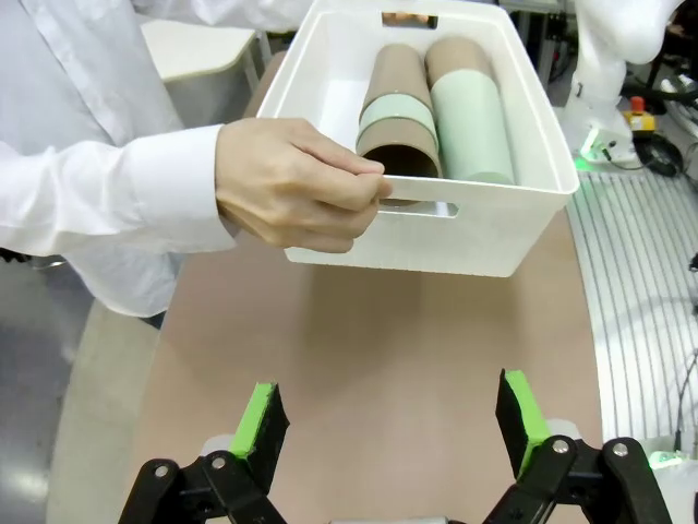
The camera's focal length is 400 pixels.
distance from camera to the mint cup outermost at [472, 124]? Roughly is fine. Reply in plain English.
The depth of the mint cup outermost at [472, 124] is 35 cm.

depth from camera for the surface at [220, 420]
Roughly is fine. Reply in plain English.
The distance from the camera to the surface at [220, 420] is 45 cm.

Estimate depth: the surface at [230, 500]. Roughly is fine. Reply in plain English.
The depth of the surface at [230, 500] is 8 cm.

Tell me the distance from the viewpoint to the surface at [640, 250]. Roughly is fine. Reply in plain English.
Looking through the camera, the surface at [640, 250] is about 66 cm away.

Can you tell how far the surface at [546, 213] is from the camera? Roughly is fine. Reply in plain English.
In this image, the depth of the surface at [546, 213] is roughly 28 cm.

